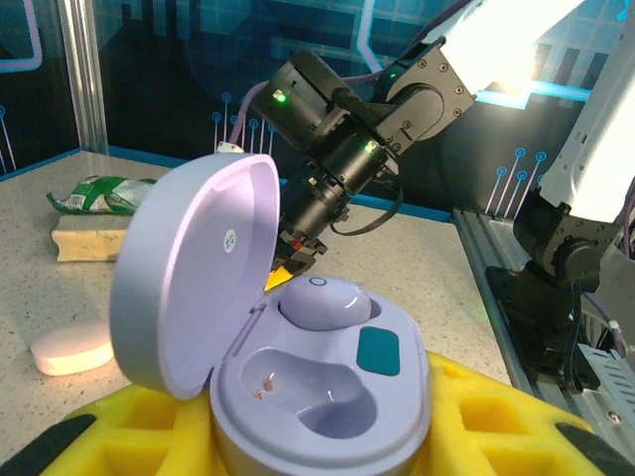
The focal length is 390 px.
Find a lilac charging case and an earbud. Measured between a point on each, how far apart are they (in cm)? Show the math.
Lilac charging case: at (342, 407), depth ≈ 6.8 cm
Earbud: at (316, 302), depth ≈ 8.6 cm
Gap across the image ≈ 1.6 cm
Depth gap = 8.6 - 6.8 = 1.8 cm
Total distance = sqrt(gap across the image^2 + depth gap^2) = sqrt(1.6^2 + 1.8^2) = 2.4 cm
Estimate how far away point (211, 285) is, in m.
0.081
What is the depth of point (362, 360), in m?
0.073
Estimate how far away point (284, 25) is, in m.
0.644
